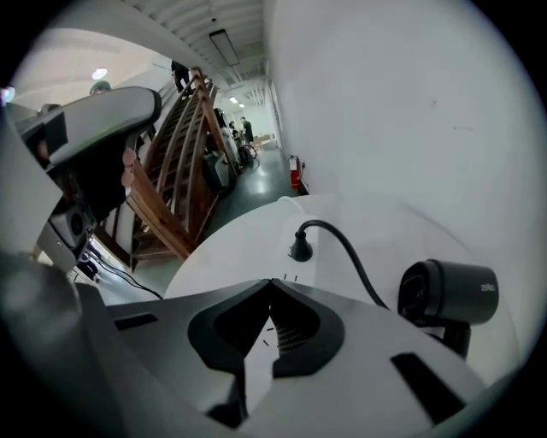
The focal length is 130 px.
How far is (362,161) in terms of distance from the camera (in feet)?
1.448

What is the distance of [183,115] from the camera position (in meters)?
1.076

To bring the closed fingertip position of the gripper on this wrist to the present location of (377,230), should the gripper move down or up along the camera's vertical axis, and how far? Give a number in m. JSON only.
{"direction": "up", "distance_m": 0.029}

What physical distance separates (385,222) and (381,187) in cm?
27.0

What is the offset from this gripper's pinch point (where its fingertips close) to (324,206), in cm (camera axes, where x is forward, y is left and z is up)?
(16.2, -11.6, 7.6)

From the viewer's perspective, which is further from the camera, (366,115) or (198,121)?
(198,121)

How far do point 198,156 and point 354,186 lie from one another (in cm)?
192.8

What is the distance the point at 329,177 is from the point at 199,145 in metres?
1.822

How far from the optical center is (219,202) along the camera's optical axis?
2117 millimetres

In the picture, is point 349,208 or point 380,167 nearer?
point 349,208

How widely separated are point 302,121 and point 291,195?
1.012 metres

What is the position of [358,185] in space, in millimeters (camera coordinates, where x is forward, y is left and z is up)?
(521, -386, 146)

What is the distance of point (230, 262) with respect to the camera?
0.785ft

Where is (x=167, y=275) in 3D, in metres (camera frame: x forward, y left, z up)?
(1.282, 1.342, -0.733)

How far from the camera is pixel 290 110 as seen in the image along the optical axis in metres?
1.332

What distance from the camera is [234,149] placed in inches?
112.03

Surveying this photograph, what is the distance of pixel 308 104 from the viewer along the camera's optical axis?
77.5 centimetres

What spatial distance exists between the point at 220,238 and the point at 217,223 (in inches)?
64.20

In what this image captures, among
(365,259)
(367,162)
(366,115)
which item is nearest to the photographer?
(365,259)

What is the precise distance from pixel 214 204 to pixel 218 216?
0.791 ft

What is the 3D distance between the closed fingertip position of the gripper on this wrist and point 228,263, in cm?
16.1

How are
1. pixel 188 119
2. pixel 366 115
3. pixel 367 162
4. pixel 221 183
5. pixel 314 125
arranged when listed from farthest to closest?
pixel 221 183 > pixel 188 119 > pixel 314 125 > pixel 367 162 > pixel 366 115

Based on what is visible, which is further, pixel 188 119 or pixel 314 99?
pixel 188 119

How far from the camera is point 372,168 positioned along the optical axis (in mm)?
399

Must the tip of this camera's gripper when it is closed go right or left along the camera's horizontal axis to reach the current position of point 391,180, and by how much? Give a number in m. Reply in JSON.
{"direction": "right", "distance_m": 0.377}

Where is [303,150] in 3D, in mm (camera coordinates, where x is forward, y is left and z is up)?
(1311, -327, 738)

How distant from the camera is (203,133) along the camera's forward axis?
1.715 m
